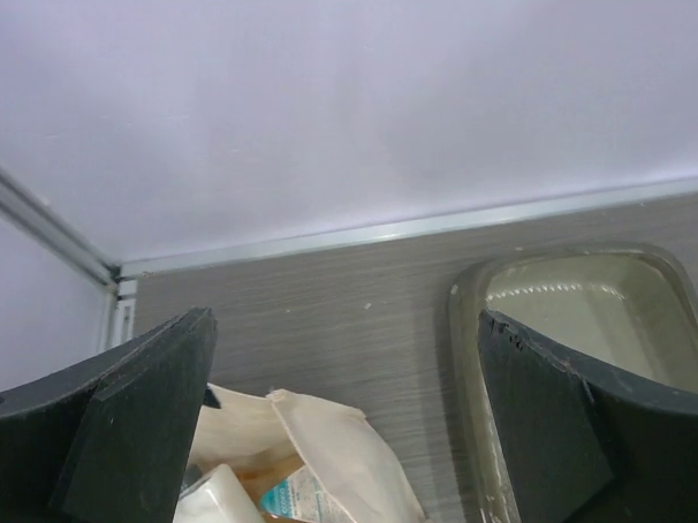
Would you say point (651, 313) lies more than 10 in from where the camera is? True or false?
true

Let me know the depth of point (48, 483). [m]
Roughly 0.068 m.

